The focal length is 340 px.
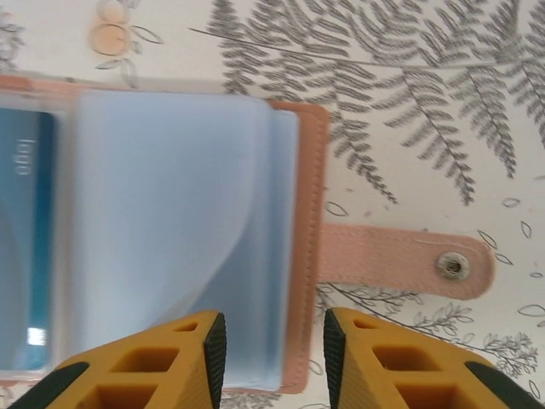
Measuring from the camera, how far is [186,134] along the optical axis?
0.361ft

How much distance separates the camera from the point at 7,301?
0.108 metres

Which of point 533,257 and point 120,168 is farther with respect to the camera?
point 533,257

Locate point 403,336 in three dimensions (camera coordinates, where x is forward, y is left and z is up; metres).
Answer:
(0.073, -0.029, -0.029)

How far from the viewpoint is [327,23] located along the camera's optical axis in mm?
120

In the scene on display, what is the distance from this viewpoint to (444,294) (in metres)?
0.127

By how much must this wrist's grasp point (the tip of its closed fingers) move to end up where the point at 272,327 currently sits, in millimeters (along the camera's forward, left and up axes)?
(24, 1, -9)

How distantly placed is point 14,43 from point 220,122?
7.7 cm

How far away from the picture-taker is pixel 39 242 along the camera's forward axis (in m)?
0.109

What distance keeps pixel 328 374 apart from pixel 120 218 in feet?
0.256

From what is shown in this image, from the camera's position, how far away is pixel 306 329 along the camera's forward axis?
0.122 meters

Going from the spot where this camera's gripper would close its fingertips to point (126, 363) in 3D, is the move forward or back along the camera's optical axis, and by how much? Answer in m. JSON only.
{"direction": "back", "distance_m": 0.027}

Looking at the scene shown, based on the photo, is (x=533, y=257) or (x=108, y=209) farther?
(x=533, y=257)

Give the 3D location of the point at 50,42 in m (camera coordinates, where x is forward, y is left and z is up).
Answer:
(0.115, 0.077, 0.056)

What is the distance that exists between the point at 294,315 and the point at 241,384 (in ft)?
0.101

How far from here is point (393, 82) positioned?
0.123m

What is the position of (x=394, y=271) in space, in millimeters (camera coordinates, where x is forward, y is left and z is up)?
(123, -45, -25)

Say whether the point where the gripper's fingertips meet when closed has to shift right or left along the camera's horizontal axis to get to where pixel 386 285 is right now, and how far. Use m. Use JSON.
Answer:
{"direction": "right", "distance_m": 0.041}

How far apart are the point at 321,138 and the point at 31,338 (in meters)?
0.118

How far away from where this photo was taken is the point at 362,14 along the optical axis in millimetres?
121

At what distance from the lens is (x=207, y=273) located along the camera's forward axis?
0.111m

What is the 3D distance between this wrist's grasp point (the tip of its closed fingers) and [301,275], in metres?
0.030

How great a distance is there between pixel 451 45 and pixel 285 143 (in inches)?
2.85

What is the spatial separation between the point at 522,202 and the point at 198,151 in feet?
0.402
